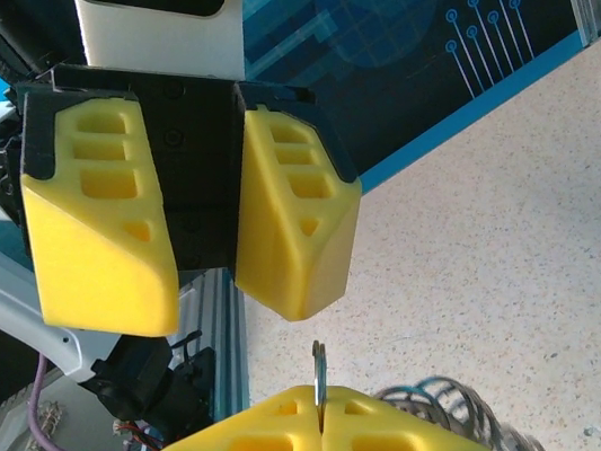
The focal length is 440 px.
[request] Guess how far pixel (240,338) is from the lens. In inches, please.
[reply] From where the picture was taken, pixel (240,338) is about 23.7 inches away.
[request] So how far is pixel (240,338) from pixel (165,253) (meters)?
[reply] The distance of pixel (240,338) from pixel (165,253) is about 0.543 meters.
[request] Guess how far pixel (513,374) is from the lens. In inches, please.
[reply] In camera coordinates, pixel (513,374) has a depth of 13.7 inches.
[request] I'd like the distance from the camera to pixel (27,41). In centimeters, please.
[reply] From the lens, pixel (27,41) is about 18.5 centimeters away.
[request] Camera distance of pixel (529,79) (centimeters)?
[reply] The z-distance from the camera to pixel (529,79) is 67.8 centimeters.
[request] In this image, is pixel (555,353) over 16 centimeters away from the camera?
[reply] yes
